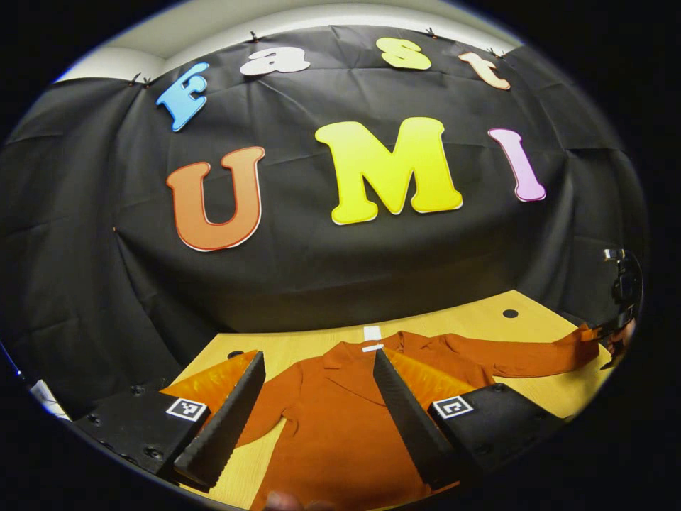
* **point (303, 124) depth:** 50 centimetres
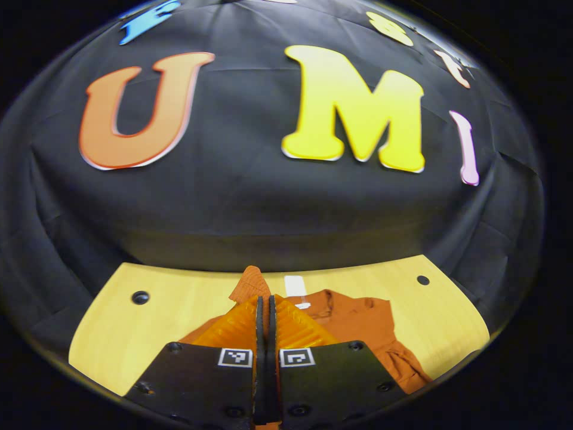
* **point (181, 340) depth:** 25 centimetres
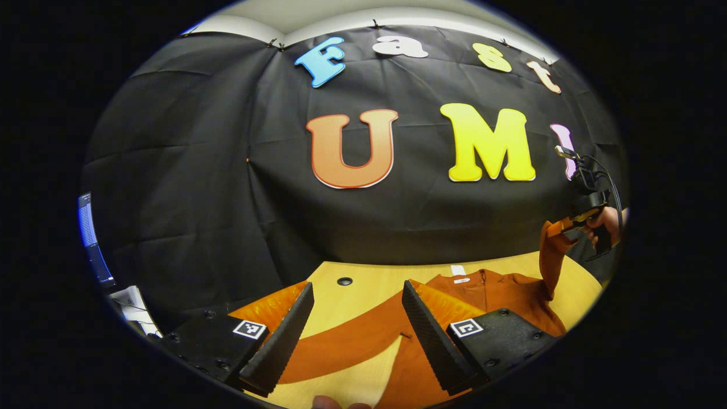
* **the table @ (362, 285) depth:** 54 centimetres
